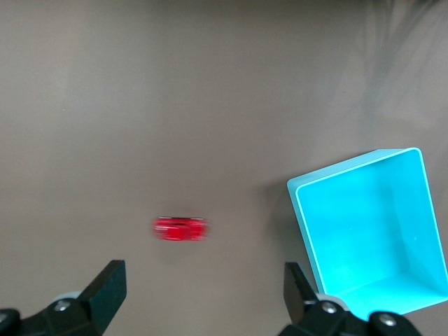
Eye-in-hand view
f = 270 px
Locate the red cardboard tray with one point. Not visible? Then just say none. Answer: none
Point to the tiny glossy red beetle toy, then give the depth in cm. Not visible? Then just say none. Answer: <180, 228>, 56.8 centimeters
